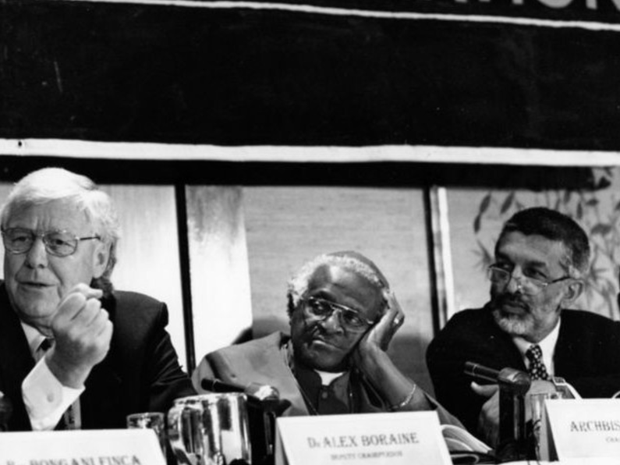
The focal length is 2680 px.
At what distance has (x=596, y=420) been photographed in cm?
482

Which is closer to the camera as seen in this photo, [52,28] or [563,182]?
[52,28]

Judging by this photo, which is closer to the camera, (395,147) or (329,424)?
(329,424)

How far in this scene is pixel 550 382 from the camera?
5.69m

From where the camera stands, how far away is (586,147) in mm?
7514

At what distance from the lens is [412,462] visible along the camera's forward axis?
441 cm

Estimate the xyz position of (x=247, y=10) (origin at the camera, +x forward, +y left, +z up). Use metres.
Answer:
(6.84, 0.16, 0.57)

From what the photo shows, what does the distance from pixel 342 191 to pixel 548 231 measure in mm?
576

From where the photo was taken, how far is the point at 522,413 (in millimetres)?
4987

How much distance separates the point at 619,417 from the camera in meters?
4.90

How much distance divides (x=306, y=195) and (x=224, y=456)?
2.88m

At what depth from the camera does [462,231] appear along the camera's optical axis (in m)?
7.51

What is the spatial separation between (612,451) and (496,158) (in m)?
2.58

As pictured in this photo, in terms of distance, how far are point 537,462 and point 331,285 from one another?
1847mm

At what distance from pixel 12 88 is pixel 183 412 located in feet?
6.84

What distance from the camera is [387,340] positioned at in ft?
21.7

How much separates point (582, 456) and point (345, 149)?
2.35 m

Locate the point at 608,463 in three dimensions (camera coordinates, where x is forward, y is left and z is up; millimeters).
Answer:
(4710, -526, -406)

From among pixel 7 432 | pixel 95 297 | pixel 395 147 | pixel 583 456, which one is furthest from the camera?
pixel 395 147

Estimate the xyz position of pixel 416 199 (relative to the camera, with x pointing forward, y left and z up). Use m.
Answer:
(7.45, -0.30, 0.09)

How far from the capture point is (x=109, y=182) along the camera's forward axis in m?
6.70

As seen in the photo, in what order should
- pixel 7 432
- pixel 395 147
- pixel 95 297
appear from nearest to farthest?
pixel 7 432 < pixel 95 297 < pixel 395 147

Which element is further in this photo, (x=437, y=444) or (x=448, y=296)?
(x=448, y=296)
